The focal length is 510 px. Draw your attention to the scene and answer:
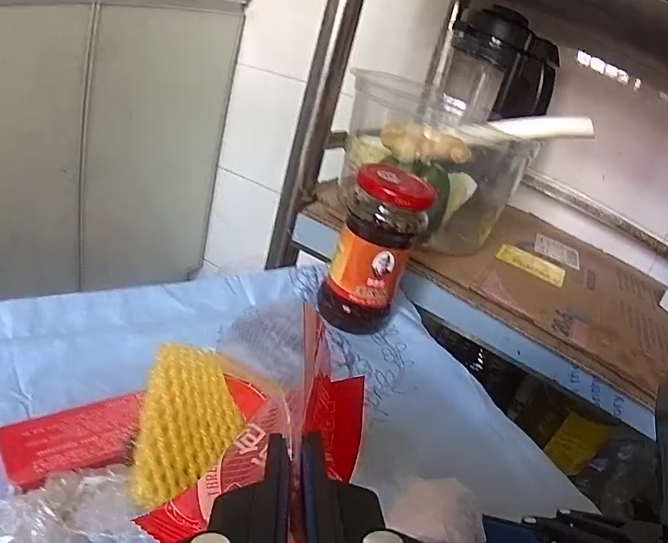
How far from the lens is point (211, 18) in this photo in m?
0.907

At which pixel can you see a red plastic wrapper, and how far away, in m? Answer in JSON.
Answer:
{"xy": [336, 412], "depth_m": 0.146}

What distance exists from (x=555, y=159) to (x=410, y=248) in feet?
1.684

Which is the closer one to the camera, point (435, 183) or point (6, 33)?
point (435, 183)

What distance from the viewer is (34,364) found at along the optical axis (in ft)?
0.971

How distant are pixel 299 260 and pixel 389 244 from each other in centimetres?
23.7

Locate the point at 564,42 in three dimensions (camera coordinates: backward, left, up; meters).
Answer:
(-0.705, -0.378, 0.380)

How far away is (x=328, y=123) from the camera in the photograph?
540mm

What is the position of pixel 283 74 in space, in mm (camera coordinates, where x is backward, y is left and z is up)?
(-994, 99, 412)

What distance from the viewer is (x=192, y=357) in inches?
8.79

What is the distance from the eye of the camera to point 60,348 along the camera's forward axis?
0.314 m

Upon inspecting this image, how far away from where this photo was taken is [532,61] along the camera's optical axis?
23.50 inches

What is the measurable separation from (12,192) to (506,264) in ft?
2.441

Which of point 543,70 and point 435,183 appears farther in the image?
point 543,70

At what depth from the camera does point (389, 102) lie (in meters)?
0.481

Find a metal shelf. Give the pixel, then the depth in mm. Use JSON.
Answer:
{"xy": [585, 290], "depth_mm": 573}

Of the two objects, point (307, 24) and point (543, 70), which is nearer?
point (543, 70)

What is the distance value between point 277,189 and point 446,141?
66.7 cm

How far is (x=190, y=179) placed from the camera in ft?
3.566
